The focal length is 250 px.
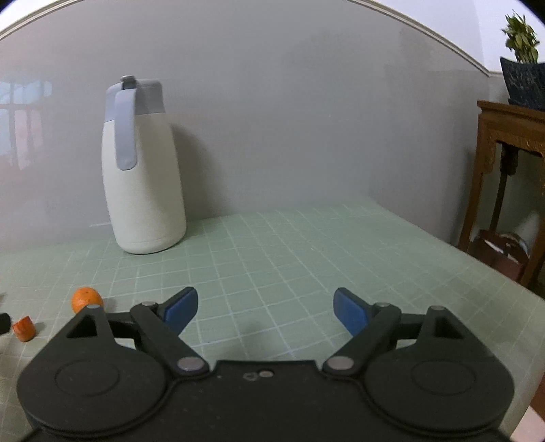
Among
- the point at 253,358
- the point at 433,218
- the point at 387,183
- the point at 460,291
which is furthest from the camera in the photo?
the point at 433,218

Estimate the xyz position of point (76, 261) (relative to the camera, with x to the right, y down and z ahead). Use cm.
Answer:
(-31.8, 4.9, 33.2)

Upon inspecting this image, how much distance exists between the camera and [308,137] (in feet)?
1.616

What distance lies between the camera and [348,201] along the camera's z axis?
56.8cm

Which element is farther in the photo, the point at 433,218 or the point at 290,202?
the point at 433,218

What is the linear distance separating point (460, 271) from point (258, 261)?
11.50 inches

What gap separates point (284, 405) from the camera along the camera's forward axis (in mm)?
44

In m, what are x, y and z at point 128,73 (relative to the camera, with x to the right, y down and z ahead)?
(-0.251, -0.289, 0.343)

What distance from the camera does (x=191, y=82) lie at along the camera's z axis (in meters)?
0.387

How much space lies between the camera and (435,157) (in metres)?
0.627

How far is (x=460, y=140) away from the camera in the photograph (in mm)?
640

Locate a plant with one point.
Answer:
(521, 40)

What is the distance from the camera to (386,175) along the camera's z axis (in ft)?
1.928

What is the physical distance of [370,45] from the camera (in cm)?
44.5

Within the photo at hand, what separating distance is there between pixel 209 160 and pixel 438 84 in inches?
27.74

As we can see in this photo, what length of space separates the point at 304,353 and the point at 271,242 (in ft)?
0.704

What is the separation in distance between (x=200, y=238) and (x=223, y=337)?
21.9 cm

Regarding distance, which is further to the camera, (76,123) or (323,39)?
(323,39)
